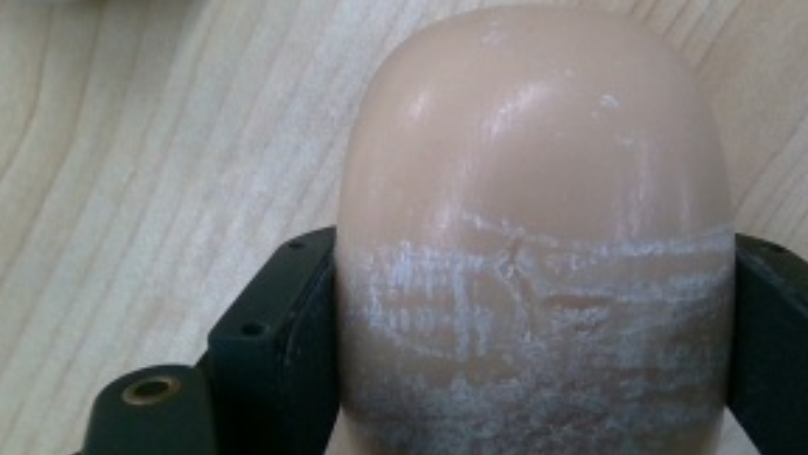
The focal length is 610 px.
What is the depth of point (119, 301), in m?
0.12
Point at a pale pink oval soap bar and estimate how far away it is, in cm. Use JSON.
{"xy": [534, 256], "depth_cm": 6.5}
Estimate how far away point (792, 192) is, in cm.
11.7
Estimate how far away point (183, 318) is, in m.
0.12
